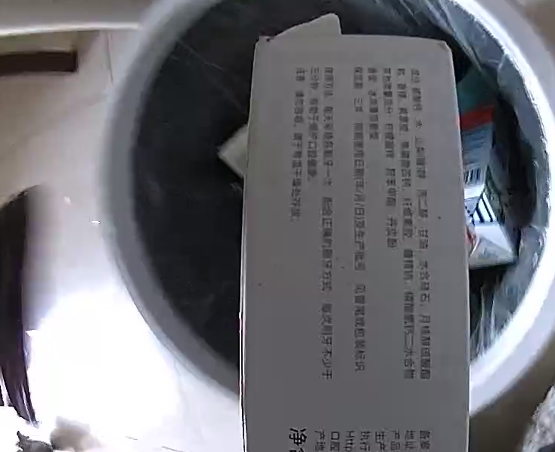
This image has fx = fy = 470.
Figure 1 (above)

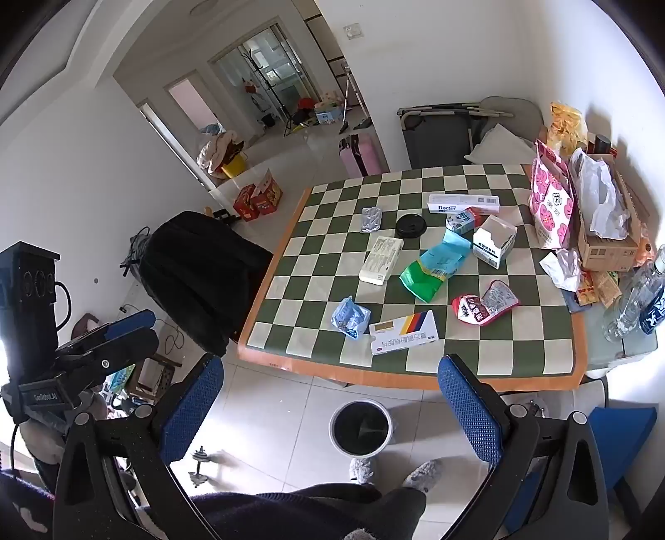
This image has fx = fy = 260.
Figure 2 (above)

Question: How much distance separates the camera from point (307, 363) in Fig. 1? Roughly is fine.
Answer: Around 9 cm.

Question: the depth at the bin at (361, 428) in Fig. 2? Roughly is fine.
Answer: 102 cm.

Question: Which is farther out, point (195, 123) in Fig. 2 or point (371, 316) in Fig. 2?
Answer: point (195, 123) in Fig. 2

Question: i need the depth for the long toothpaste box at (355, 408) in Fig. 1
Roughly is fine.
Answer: The long toothpaste box at (355, 408) in Fig. 1 sits about 9 cm away.

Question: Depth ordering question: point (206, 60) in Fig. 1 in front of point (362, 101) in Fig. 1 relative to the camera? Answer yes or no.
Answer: no

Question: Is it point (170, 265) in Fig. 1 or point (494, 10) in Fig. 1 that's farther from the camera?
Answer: Point (170, 265) in Fig. 1 is the more distant one.

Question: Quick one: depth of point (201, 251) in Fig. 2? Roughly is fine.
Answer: It's roughly 113 cm from the lens.

